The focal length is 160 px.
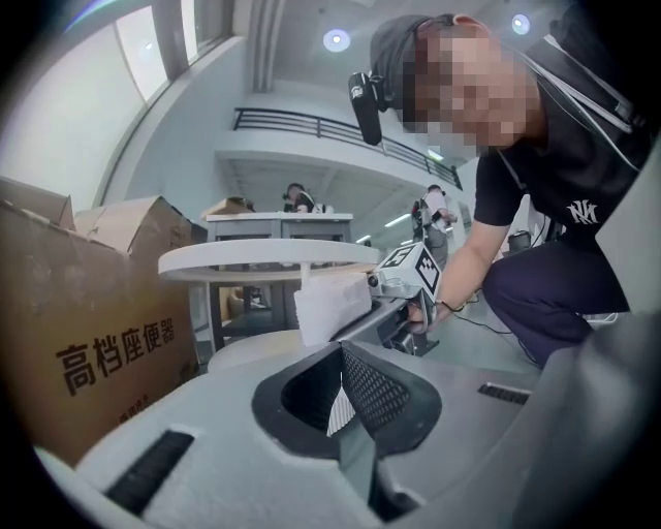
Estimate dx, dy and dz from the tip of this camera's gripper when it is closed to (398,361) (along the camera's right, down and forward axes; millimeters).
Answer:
(28, 2, -34)

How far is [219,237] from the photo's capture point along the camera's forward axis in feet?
2.36

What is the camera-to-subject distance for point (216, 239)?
2.335 feet

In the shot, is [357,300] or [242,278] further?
[242,278]

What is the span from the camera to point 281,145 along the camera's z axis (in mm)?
2147

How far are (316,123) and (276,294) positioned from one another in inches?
132.10

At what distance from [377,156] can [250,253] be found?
341.9cm

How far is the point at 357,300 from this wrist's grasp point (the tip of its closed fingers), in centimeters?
6.0

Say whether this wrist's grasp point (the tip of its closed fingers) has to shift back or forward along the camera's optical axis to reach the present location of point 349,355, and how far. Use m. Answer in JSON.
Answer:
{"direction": "back", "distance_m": 0.020}

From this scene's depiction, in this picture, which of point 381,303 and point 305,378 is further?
point 381,303

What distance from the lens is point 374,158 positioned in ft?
8.67

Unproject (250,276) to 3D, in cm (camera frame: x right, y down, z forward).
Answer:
(-37.3, 5.5, 64.2)

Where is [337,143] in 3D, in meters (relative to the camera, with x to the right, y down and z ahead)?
(0.050, -2.225, 2.441)

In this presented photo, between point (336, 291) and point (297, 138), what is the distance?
10.153 feet

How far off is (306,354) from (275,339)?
547mm

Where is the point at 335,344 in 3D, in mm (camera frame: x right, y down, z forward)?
(0, 55, 100)

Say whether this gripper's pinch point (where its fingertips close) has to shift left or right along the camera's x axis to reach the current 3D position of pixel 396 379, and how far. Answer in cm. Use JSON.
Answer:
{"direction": "right", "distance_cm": 2.0}

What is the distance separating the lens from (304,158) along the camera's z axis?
7.634 ft

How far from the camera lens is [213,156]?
1.81m

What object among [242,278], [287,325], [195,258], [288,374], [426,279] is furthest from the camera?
[287,325]

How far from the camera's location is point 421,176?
9.851 feet

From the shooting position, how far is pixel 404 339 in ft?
0.61

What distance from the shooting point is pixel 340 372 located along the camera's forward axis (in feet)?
0.32

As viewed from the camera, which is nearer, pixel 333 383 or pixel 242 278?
pixel 333 383

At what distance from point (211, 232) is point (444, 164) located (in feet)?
17.70

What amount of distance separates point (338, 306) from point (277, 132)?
10.537ft

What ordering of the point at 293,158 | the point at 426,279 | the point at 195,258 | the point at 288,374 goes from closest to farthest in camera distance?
1. the point at 288,374
2. the point at 195,258
3. the point at 426,279
4. the point at 293,158
